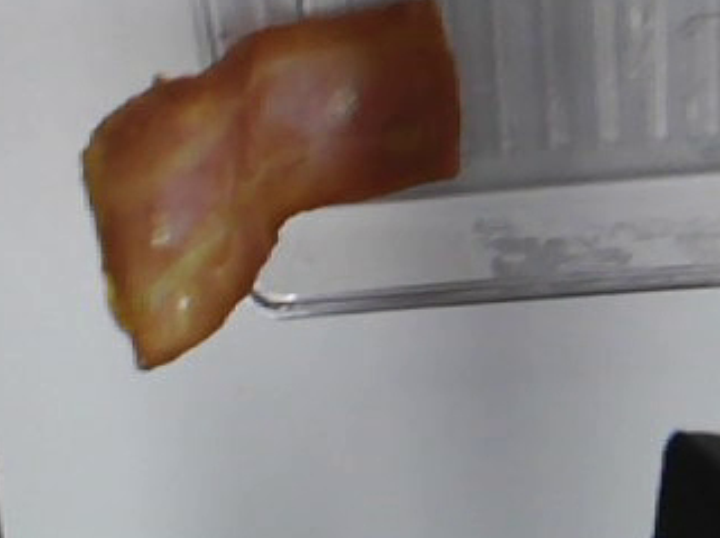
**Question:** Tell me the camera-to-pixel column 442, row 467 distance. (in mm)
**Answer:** 284 mm

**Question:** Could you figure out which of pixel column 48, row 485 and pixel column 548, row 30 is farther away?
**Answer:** pixel column 48, row 485

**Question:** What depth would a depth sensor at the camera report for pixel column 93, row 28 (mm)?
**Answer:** 245 mm

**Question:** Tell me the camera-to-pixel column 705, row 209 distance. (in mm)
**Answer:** 261 mm

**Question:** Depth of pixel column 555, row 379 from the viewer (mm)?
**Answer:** 276 mm

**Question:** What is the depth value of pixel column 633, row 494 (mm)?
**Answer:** 287 mm

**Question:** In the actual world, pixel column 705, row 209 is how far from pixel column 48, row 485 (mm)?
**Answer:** 176 mm

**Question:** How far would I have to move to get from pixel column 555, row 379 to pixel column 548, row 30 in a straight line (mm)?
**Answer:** 86 mm

